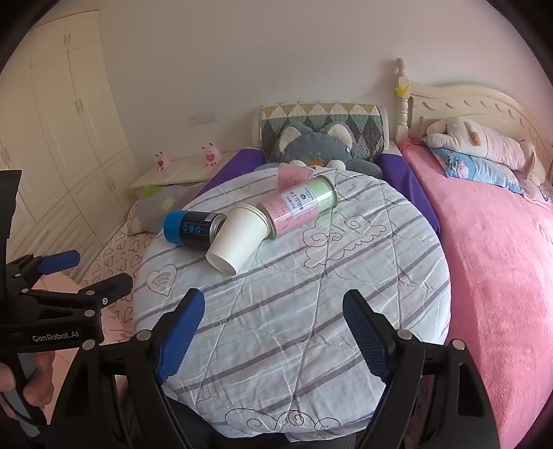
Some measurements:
Quick question, how long is the white paper cup?
=> about 108 mm
Measured side to side, is the white paper cup larger than 100 mm? Answer yes or no.
=> no
Work out how far the white paper cup is from the camera's viewpoint.
=> about 312 mm
